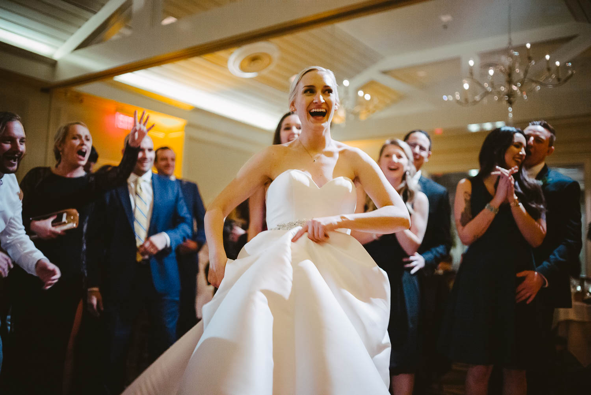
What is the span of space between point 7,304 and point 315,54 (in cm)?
299

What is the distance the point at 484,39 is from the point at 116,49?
2974 mm

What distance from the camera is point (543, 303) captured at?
2633mm

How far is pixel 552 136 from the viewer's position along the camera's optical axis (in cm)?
281

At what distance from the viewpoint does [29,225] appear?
10.6 ft

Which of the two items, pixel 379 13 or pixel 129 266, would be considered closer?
pixel 379 13

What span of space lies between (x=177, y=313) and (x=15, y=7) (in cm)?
270

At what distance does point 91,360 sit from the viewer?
3.48 meters

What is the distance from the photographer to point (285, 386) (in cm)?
154

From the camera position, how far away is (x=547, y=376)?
261cm

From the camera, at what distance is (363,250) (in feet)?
6.40

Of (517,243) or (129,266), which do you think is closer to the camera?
(517,243)

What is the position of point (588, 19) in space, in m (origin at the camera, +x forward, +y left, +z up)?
(2.64, -1.72, 1.05)

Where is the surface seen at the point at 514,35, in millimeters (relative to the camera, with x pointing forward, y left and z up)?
(3113, -1517, 1123)

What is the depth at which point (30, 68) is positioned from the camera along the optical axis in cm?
365

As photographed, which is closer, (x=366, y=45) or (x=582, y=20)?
(x=582, y=20)

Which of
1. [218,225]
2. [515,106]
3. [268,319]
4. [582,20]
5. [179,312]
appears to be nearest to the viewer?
[268,319]

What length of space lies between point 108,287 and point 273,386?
2478mm

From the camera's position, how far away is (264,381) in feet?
4.75

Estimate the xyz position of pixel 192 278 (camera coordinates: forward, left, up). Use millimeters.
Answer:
(3912, 897, -708)

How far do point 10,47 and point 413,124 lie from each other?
3176 millimetres

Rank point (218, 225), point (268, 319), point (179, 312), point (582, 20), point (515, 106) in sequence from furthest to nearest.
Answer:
point (179, 312) > point (515, 106) > point (582, 20) > point (218, 225) > point (268, 319)

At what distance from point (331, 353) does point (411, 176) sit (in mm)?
1755
